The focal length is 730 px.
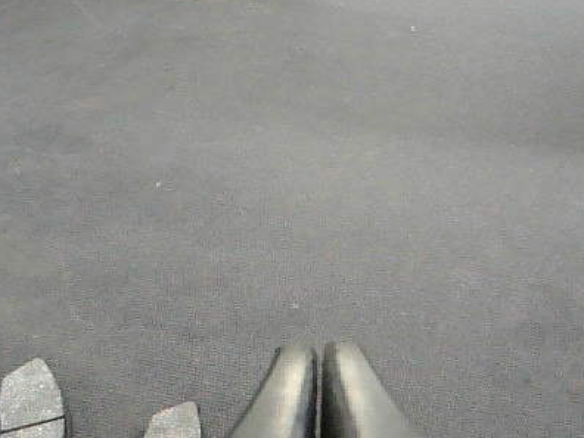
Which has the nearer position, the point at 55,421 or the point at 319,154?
the point at 55,421

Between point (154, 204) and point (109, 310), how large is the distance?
0.119 metres

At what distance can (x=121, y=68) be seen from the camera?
0.777 metres

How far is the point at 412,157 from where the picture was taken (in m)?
0.637

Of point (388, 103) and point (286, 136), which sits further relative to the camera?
point (388, 103)

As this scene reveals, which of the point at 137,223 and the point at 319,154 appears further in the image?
the point at 319,154

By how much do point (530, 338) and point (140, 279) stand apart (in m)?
0.260

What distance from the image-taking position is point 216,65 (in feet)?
2.577

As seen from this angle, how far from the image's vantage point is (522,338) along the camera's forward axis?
461 mm

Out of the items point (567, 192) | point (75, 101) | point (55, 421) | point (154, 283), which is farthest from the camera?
point (75, 101)

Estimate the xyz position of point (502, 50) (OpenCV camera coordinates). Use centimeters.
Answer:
(23.7, -19.0, 82.3)

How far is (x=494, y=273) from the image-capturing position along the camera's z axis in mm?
512

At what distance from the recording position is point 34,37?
2.761 ft

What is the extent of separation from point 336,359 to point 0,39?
0.825m

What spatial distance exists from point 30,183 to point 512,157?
1.333 feet

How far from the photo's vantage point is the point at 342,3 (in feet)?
3.083

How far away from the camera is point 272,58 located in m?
0.800

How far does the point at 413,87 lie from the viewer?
29.46 inches

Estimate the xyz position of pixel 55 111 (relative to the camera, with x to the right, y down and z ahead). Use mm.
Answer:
(-222, -101, 699)

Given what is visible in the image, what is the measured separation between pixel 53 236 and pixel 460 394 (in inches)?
12.21

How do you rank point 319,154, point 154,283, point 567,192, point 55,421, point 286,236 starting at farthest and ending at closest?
point 319,154 > point 567,192 > point 286,236 > point 154,283 > point 55,421

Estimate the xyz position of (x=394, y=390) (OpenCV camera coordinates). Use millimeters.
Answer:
(60, 100, 429)

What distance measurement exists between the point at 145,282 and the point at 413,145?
0.916 ft
